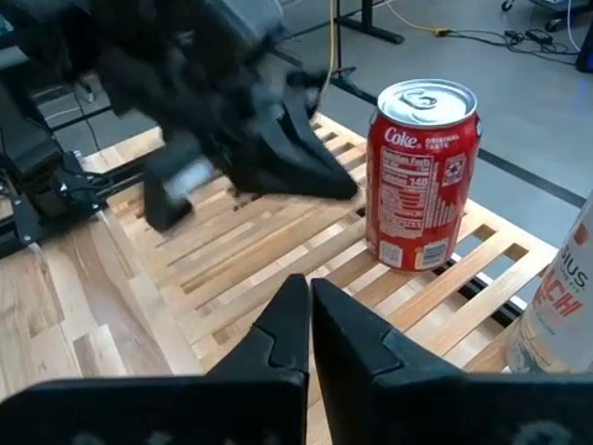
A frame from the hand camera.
depth from camera for the spot at x=591, y=213
No need to be exact. Tell me briefly.
About 16 cm.

Find the distance between the red can at x=419, y=173 and the camera. No need to be exact. Answer in a sentence.
It's about 23 cm away.

At what distance from the camera does the spot at x=142, y=241 appear? No need to be exact. Answer in a sentence.
The spot at x=142, y=241 sits about 35 cm away.

What is the distance between the camera and the spot at x=413, y=40? No need to be exact. Answer in a sentence.
That's 300 cm.

